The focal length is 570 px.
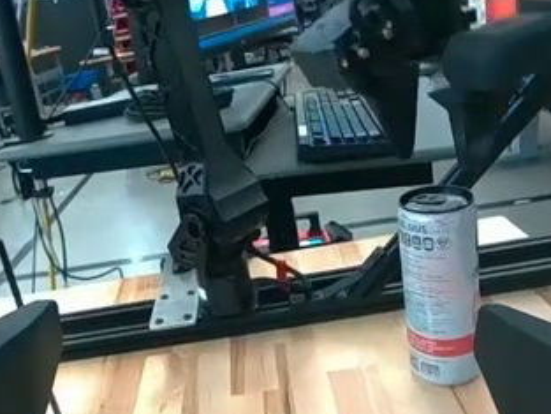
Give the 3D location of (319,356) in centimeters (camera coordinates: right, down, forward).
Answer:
(4.0, 14.1, 53.7)

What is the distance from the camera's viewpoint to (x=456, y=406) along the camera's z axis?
456mm

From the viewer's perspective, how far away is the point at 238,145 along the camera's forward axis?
93.5 centimetres

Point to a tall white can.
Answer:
(437, 288)

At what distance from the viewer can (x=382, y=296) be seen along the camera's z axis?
1.946 ft

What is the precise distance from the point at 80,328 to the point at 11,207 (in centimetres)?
370.3

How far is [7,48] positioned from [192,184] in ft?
2.055

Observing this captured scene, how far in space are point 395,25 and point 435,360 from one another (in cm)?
26.5

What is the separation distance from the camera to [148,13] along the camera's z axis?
19.61 inches

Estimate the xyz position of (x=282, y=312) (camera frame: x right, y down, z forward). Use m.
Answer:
(0.006, 0.109, 0.589)

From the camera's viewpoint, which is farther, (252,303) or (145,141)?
(145,141)

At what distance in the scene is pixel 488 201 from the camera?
2942 millimetres

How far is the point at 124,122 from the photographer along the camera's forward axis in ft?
3.383

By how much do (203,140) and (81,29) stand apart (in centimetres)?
519.2

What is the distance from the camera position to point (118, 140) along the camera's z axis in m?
0.936

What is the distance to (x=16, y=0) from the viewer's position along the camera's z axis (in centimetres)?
95.9

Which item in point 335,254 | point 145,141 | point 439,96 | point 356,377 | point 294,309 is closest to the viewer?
point 439,96

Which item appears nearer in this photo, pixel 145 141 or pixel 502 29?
pixel 502 29
